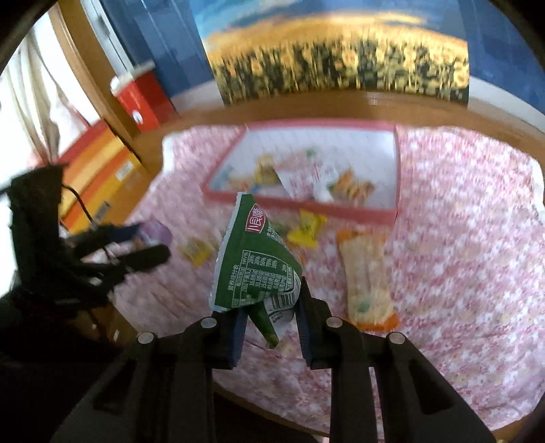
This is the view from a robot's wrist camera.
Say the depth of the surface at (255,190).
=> 30.2 centimetres
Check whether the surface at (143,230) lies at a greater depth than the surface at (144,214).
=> no
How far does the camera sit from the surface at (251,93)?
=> 36.1 centimetres
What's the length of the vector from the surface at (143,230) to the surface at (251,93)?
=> 33.9 centimetres
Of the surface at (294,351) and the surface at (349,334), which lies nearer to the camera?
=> the surface at (349,334)
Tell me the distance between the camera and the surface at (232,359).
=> 6.5 centimetres
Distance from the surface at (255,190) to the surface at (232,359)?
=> 25.8 centimetres
